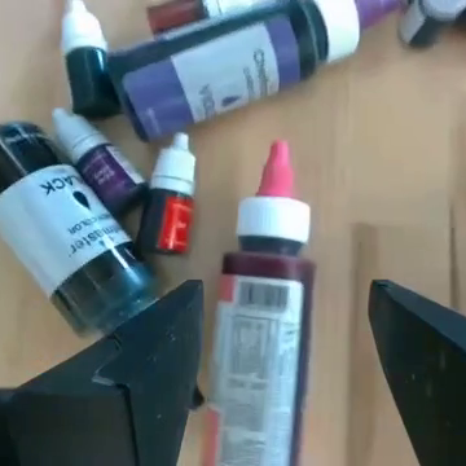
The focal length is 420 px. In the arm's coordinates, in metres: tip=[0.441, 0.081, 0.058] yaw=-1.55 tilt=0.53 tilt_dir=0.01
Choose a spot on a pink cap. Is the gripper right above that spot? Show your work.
Pink cap: pixel (277, 174)
Spot straight below the gripper: (287, 304)
Gap right in the picture ≈ -0.002 m
Gap up in the picture ≈ 0.049 m
Picture right, in the arm's axes = (cos(yaw), sin(yaw)) = (cos(-1.55), sin(-1.55)) = (0.021, -1.000)
Picture up, in the arm's axes = (-sin(yaw), cos(yaw)) = (1.000, 0.021)
Move = gap right · picture right + gap up · picture up = -0.002 · (0.021, -1.000) + 0.049 · (1.000, 0.021) = (0.049, 0.003) m
Goal = tip + move = (0.441, 0.081) + (0.049, 0.003) = (0.490, 0.084) m
Length of the move = √(0.049² + 0.003²) = 0.049 m
Lined up (within 0.02 m)? 0.049 ≥ 0.02, so no
